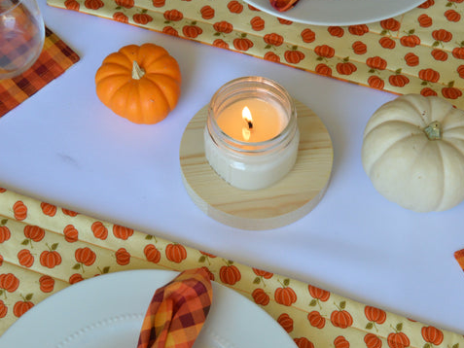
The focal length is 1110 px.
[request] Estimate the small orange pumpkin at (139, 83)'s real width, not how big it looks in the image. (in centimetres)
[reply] 7.4 cm.
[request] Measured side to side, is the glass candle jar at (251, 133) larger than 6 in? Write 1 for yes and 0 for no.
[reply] 0
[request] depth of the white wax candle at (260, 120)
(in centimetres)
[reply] 92.4 cm.
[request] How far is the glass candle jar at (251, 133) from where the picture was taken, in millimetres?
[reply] 920 mm.
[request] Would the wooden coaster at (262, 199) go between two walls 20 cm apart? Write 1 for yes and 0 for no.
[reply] 1
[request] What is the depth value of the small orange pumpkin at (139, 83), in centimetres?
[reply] 96.9 cm.
